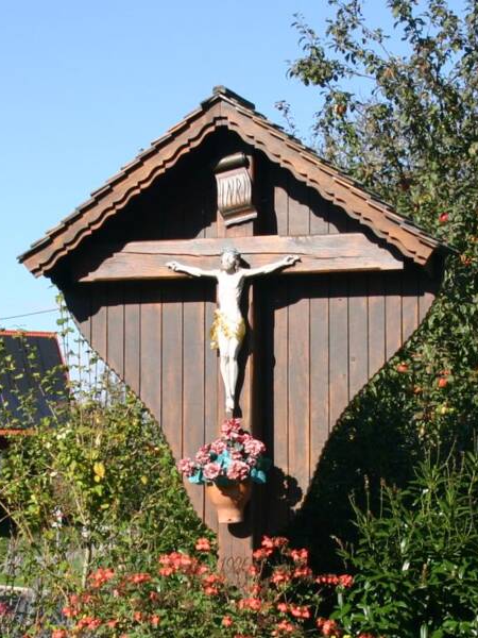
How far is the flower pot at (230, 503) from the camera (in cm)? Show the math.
Edge pixels: (205, 489), (251, 489)
Physical size ~ 26.8 cm
Apparent size = 251 - 205 = 46 px
Focal length ~ 1480 px
Distance from the camera = focal length * physical size / apparent size = 1480 * 26.8 / 46 = 862.3 cm
